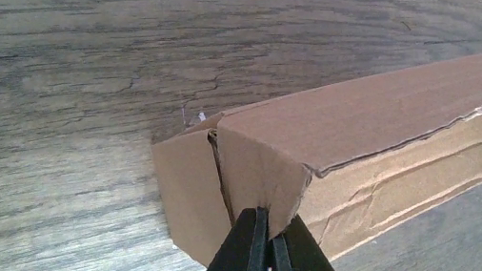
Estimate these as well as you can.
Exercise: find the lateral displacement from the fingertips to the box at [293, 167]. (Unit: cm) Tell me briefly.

Should be 0.5 centimeters right.

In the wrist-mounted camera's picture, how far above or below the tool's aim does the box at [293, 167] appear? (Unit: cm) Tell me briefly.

About 2.5 centimeters up.

